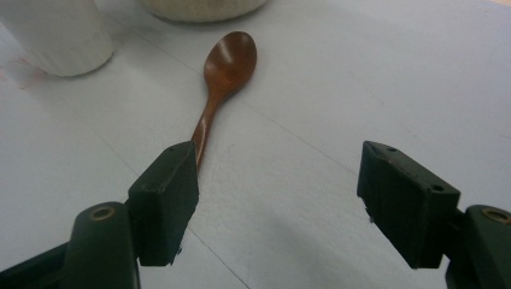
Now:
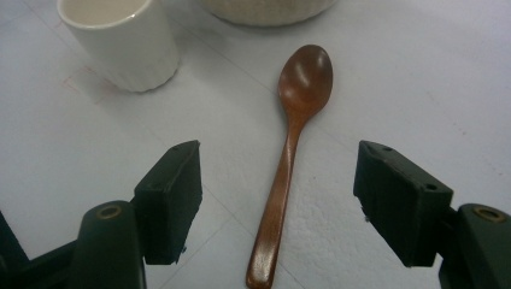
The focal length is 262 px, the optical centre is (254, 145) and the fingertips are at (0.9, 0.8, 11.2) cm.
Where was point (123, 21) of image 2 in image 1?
out of view
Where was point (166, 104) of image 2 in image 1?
[96, 87]
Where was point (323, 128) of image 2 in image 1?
[247, 102]
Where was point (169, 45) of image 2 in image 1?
[98, 30]
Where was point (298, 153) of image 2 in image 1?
[217, 123]
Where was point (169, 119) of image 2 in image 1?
[95, 100]
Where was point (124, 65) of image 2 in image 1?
[46, 43]
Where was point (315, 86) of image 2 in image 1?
[237, 63]
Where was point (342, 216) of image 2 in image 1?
[259, 179]
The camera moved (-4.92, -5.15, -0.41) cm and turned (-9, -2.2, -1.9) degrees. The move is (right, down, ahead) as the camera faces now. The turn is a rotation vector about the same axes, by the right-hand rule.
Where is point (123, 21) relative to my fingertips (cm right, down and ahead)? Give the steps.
Match in image 1: out of view, so can't triangulate
Depth by eye ≈ 15.8 cm
Right of the camera ≈ -8.0 cm
Down from the camera ≈ -7.6 cm
Offset = (right, down, depth) − fingertips = (-8.0, -7.6, 15.8) − (0.9, 0.8, 11.2) = (-8.9, -8.4, 4.6) cm
Is that point where the fingertips would close? no
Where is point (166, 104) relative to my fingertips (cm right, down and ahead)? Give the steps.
Match in image 1: (96, 87)
Lens distortion: small
Without the rotation = (96, 87) rotated by (9, 2.2, 1.9) degrees = (105, 38)
Shift in y = 38 − 104 = -66 px
Pixels from centre = 38 − 145 = -107 px
Depth = (focal length × move down − pixels from centre × move ahead) / shift = (262 × (-5.15) − (-107) × (-0.41)) / (-66) = (-1349.3 − 43.87) / (-66) = -1393.17 / (-66) = 21.1 cm
Right of the camera = (x − centre x) × depth / focal length = (166 − 254) × 21.1 / 262 = -7.1 cm
Down from the camera = (y − centre y) × depth / focal length = (104 − 145) × 21.1 / 262 = -3.3 cm
Offset = (right, down, depth) − fingertips = (-7.1, -3.3, 21.1) − (0.9, 0.8, 11.2) = (-8.0, -4.1, 9.9) cm
Is that point where the fingertips would close? no
